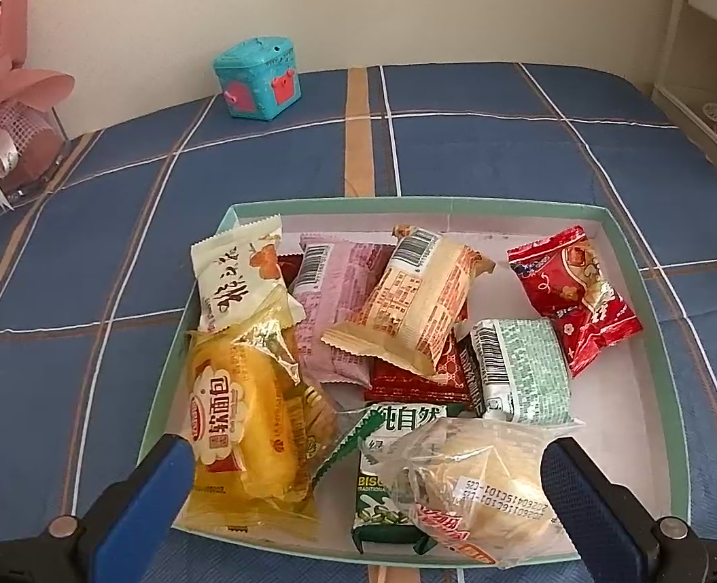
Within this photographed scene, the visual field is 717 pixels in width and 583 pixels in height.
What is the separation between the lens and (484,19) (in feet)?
1.542

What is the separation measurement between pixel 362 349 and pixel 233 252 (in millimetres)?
108

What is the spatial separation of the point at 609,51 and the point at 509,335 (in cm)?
56.8

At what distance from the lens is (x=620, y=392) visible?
0.213 metres

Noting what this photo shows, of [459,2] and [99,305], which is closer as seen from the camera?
[99,305]

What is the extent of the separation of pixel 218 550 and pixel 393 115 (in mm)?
420

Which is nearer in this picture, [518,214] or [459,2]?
[518,214]

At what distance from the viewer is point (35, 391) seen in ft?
0.856

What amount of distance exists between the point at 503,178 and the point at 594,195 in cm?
8.6

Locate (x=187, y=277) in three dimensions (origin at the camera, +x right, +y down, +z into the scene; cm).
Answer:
(-13.6, -1.2, 31.4)

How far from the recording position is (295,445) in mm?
177

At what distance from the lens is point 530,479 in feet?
0.434

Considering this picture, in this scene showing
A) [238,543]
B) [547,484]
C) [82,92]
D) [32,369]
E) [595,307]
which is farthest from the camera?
[82,92]

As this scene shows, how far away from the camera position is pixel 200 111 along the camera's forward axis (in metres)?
0.504

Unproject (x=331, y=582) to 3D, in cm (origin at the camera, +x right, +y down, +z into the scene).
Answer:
(-1.4, 14.4, 17.1)

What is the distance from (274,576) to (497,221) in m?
0.275

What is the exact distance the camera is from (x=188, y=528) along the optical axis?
176 millimetres

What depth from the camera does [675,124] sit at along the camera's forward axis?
410mm

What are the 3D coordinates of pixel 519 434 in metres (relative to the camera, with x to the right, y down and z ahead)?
(0.062, 0.054, 0.146)

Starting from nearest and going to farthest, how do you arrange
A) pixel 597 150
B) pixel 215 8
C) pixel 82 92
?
1. pixel 597 150
2. pixel 215 8
3. pixel 82 92

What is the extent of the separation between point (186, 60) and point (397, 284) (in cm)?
50.9

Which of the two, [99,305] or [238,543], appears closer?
[238,543]

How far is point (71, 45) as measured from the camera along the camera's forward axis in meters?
0.435
